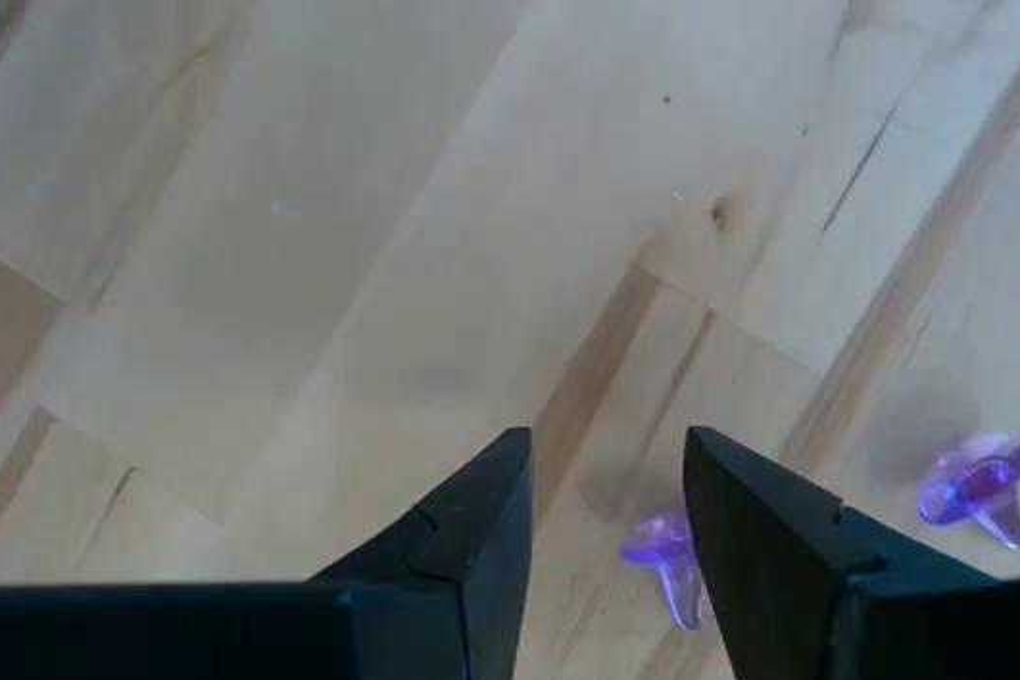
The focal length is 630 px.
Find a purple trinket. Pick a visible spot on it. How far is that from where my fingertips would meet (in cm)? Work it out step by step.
Where the fingertips would meet: at (620, 452), depth ≈ 10.9 cm
Purple trinket: at (663, 548), depth ≈ 12.3 cm
Forward = object depth − fingertip depth = 12.3 − 10.9 = 1.4 cm
Right of the fingertips ≈ 1.0 cm
Down from the fingertips ≈ 2.1 cm
Straight-line distance = √(forward² + right² + down²) = √(1.4² + 1.0² + 2.1²) = 2.7 cm
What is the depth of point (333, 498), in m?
0.126
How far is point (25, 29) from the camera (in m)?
0.128
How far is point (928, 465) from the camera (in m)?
0.121
